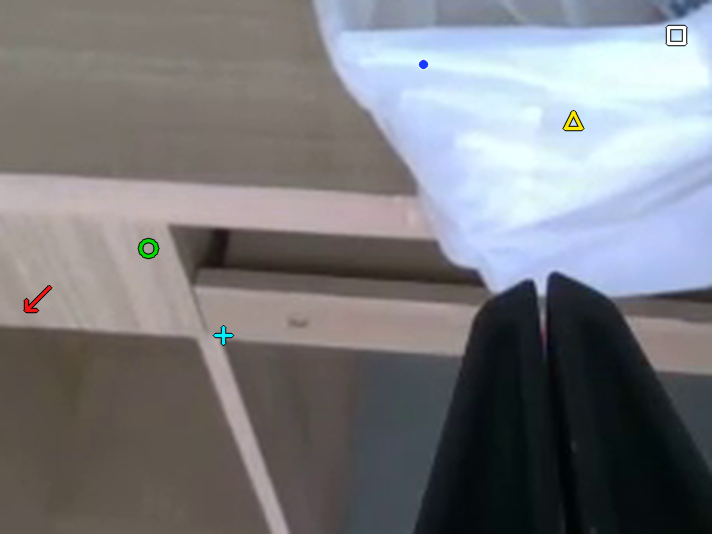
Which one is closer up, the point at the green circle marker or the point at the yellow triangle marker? point at the yellow triangle marker
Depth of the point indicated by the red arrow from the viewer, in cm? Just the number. 56.8
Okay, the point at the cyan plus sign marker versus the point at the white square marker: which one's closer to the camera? point at the white square marker
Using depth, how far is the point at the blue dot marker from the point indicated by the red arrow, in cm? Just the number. 29.2
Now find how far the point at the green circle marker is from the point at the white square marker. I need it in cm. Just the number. 27.5
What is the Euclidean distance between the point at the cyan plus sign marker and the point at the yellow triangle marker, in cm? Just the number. 26.3
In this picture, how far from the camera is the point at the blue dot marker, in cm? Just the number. 38.3
